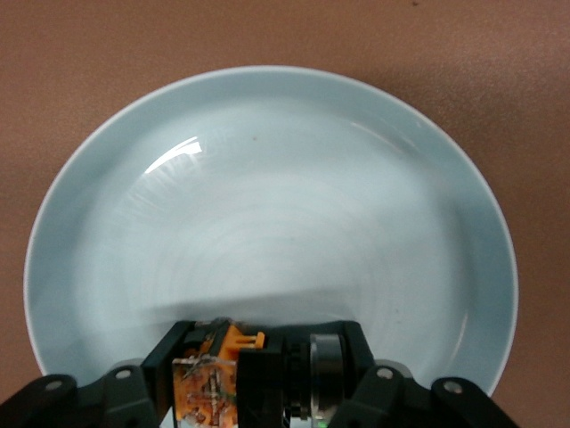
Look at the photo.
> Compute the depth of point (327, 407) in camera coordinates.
4.8 inches
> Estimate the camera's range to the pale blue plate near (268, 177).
5.2 inches
